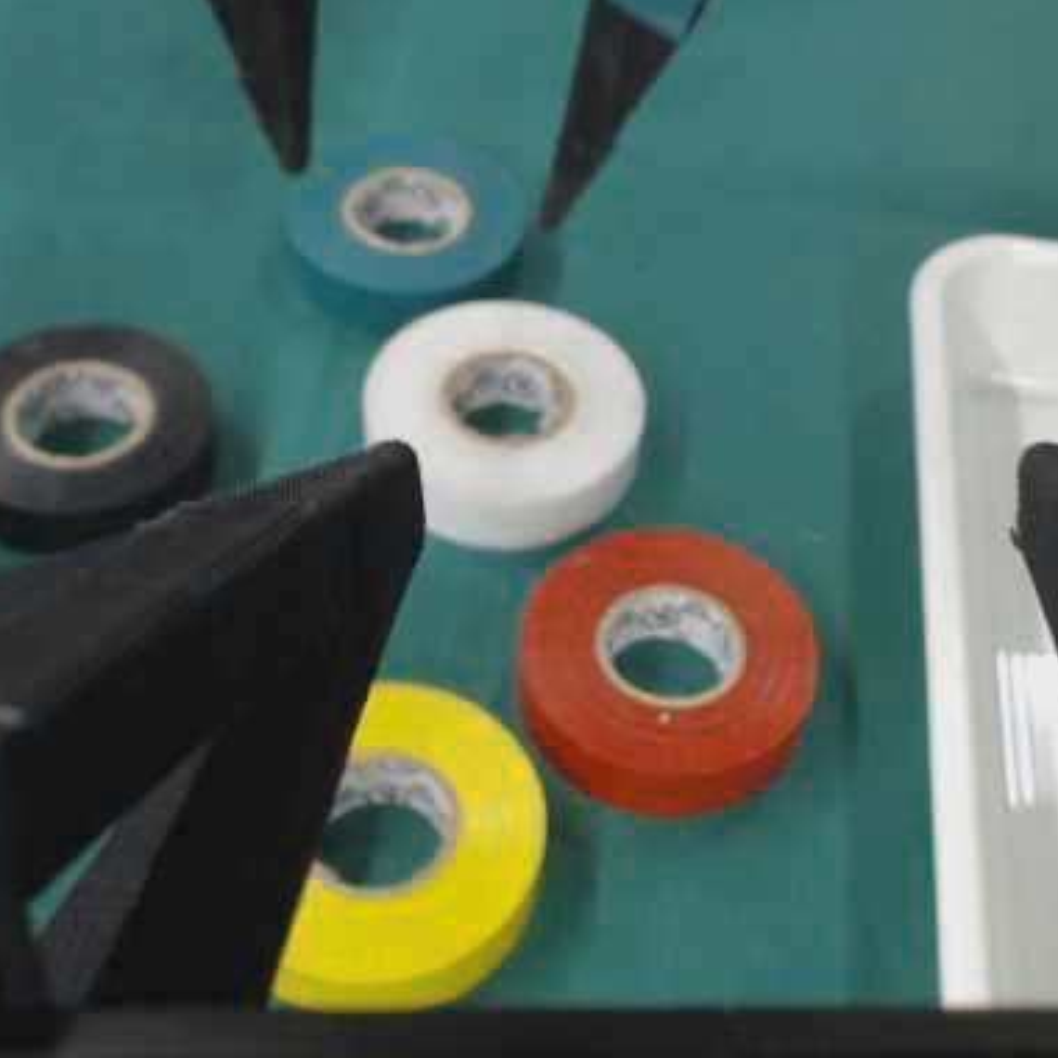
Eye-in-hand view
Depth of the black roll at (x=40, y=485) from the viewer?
about 43.7 centimeters

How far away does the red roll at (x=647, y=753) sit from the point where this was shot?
about 41.0 centimeters

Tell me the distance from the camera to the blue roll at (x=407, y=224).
about 53.5 centimeters

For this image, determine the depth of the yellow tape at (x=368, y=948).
about 36.8 centimeters

